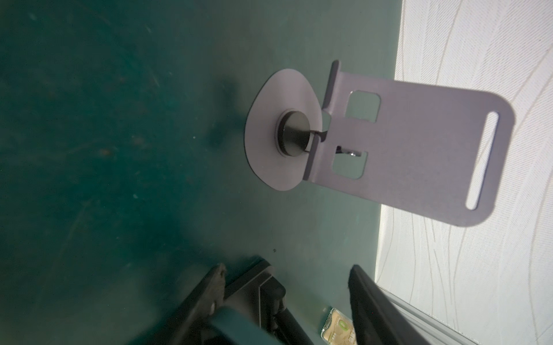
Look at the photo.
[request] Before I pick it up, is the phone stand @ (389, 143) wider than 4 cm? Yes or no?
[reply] yes
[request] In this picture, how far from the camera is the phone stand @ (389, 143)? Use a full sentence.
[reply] The range from the camera to the phone stand @ (389, 143) is 9.6 cm.
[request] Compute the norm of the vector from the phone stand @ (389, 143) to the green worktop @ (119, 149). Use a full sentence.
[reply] The distance separating the phone stand @ (389, 143) and the green worktop @ (119, 149) is roughly 11.9 cm.
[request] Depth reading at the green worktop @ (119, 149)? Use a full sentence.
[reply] The depth of the green worktop @ (119, 149) is 7.8 cm.
